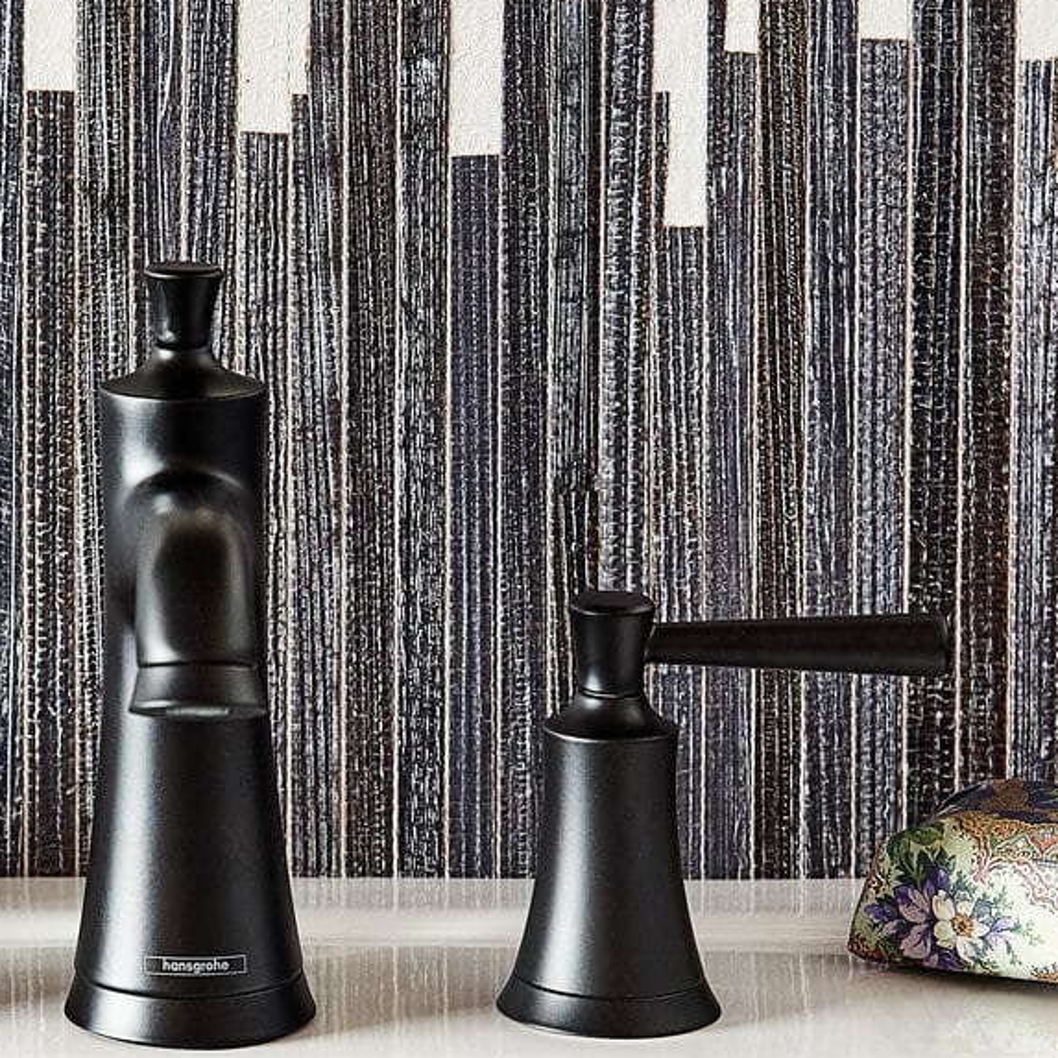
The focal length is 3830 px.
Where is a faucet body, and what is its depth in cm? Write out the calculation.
Pixel: (185, 708)
Endpoints: (180, 264), (191, 1045)
Apparent span = √((191 - 180)² + (1045 - 264)²) = 781 px
True span ≈ 18.4 cm
Depth = focal length · true span / apparent span = 3830 · 18.4 / 781 = 90.2 cm
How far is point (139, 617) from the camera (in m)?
0.908
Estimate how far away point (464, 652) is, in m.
1.036
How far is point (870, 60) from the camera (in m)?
1.013
